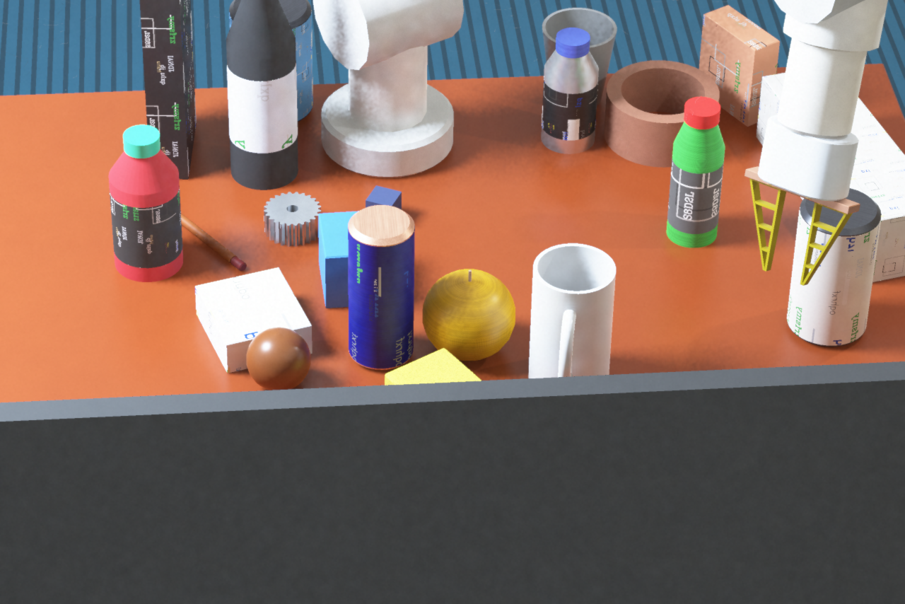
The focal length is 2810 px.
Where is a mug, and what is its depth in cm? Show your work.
Pixel: (571, 312)
Edge pixels: (532, 310), (612, 313)
Size in the image = sqrt((612 - 532)^2 + (313 - 310)^2) = 80 px
Real size: about 6.4 cm
Distance from the camera = focal length * real size / size in the image = 2810 * 6.4 / 80 = 224.8 cm
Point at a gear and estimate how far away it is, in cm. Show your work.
Pixel: (292, 219)
Edge pixels: (264, 219), (317, 219)
Size in the image = 317 - 264 = 53 px
Real size: about 4.6 cm
Distance from the camera = focal length * real size / size in the image = 2810 * 4.6 / 53 = 243.9 cm
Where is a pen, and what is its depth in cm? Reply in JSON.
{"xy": [213, 243], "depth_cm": 241.0}
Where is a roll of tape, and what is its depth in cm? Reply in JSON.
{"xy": [646, 96], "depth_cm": 258.2}
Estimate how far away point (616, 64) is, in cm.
428.4
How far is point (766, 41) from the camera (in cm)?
253.7
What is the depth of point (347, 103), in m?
2.534
